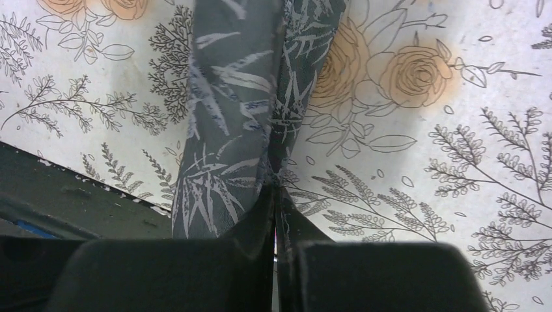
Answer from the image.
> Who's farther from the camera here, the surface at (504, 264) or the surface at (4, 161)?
The surface at (4, 161).
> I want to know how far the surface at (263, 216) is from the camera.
10.0 centimeters.
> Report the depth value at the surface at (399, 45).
11.9 centimeters.
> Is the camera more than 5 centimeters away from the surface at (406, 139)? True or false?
True.
